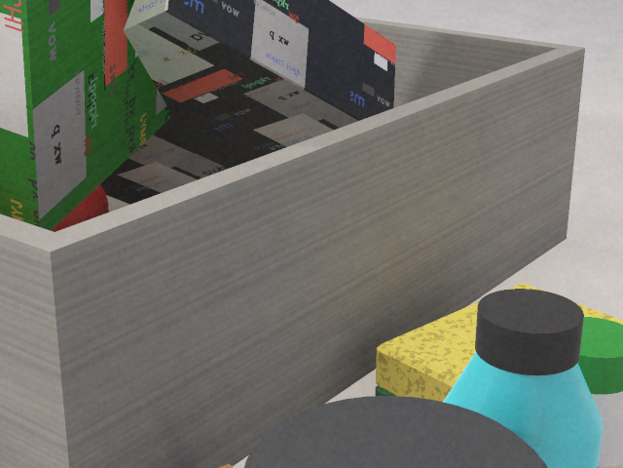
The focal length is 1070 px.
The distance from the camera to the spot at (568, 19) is 140.5 cm.
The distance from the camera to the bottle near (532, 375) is 30.0 cm.
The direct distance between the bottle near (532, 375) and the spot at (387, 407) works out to 4.2 cm.
